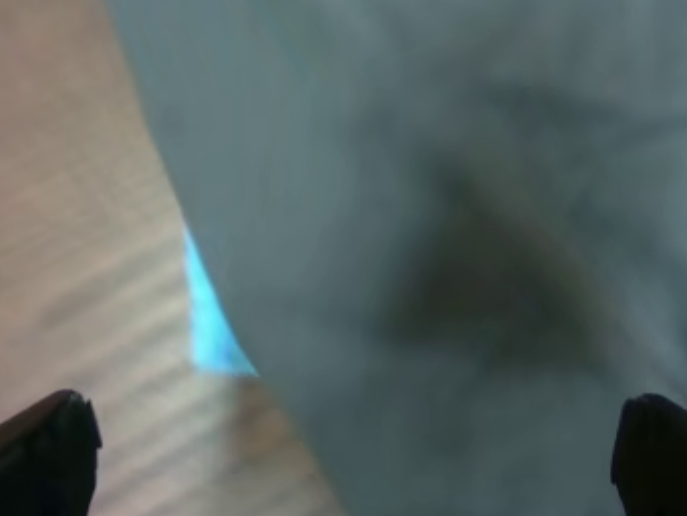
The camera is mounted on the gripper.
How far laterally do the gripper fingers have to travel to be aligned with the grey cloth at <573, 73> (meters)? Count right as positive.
0.06
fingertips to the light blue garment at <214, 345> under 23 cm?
Yes
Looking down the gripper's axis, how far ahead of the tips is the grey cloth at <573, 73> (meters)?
0.11
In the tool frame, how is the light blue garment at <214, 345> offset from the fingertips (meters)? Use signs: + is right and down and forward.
[-0.04, 0.04, 0.07]
